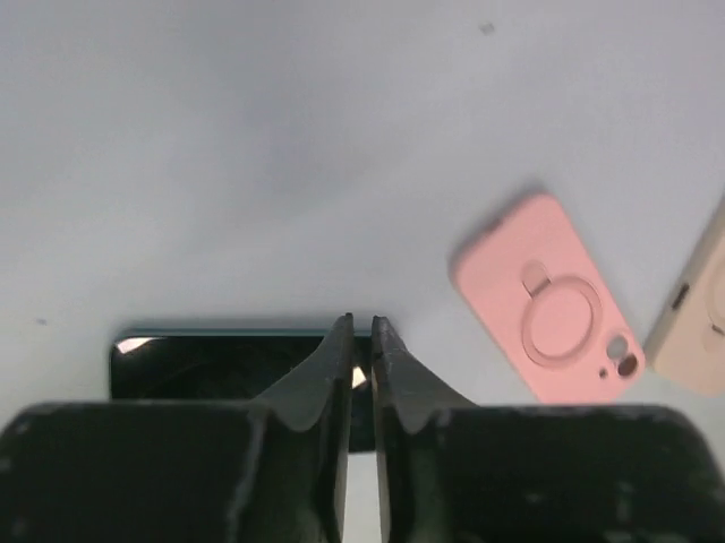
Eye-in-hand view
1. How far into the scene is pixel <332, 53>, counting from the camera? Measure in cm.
Maybe 20.6 centimeters.
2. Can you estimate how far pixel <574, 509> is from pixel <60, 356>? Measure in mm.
233 millimeters or so.
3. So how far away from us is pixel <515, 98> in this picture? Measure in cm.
It's about 23.5 centimeters away.
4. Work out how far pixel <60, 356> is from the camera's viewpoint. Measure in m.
I'd say 0.202 meters.
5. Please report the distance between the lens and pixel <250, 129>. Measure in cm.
I'd say 20.3 centimeters.
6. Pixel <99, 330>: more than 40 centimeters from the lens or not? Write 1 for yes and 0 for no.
0
